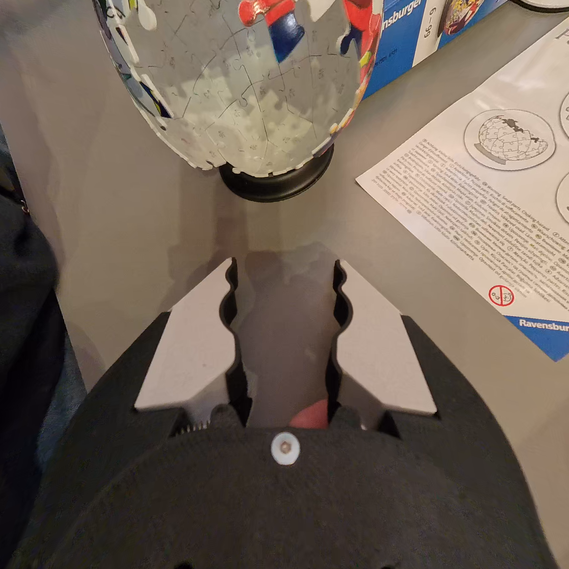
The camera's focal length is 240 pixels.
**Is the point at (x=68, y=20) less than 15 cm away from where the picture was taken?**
No

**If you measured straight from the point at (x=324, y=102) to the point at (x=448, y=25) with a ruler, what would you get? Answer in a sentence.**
The point at (x=324, y=102) and the point at (x=448, y=25) sit about 15.5 cm from each other.

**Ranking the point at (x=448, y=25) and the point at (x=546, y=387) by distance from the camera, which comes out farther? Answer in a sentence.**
In this photo, of the point at (x=448, y=25) and the point at (x=546, y=387), the more distant one is the point at (x=448, y=25).

